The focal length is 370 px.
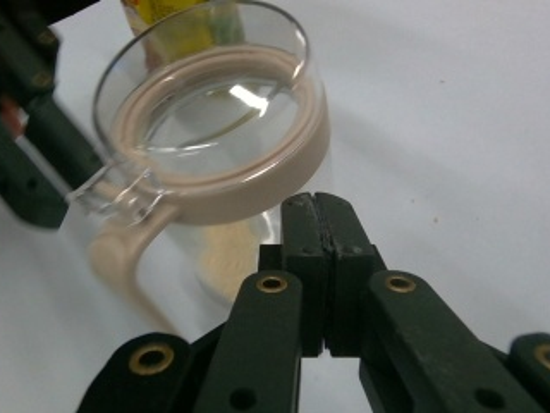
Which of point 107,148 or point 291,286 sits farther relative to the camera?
point 107,148

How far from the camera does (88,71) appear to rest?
35.5 centimetres

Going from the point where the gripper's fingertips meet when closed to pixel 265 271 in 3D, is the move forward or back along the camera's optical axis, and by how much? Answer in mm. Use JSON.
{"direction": "back", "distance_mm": 37}

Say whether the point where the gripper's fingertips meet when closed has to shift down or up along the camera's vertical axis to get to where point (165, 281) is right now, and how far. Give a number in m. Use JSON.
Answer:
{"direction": "down", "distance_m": 0.034}

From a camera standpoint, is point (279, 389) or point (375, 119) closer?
point (279, 389)

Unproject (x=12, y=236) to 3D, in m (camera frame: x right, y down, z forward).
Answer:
(-0.173, 0.020, 0.249)

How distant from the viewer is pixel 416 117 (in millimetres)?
241

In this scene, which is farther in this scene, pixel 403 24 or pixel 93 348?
pixel 403 24

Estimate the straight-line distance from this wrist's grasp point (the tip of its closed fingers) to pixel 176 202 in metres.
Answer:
0.041

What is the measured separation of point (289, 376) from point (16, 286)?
0.770ft

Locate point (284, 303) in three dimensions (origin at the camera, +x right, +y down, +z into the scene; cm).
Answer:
(0.2, 1.7, 6.5)

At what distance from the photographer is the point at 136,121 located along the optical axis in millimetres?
133

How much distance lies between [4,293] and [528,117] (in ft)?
1.085

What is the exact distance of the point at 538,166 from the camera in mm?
200

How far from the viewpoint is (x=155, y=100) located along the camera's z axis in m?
0.144

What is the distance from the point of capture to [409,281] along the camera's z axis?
0.071 m

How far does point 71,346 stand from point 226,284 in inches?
3.38

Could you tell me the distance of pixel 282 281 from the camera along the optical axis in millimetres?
71

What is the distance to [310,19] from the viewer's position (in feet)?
1.129

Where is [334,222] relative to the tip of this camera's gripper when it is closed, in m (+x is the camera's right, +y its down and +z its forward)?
(0.003, -0.003, -0.024)

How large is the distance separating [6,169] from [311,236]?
107mm

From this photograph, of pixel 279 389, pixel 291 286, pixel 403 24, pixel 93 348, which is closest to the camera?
pixel 279 389

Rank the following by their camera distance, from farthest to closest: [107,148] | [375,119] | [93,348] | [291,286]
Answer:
[375,119] > [93,348] > [107,148] > [291,286]

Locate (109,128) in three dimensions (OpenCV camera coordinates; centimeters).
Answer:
(-5.7, -2.7, 12.9)

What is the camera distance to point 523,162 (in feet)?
0.669

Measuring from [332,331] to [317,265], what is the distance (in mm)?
14
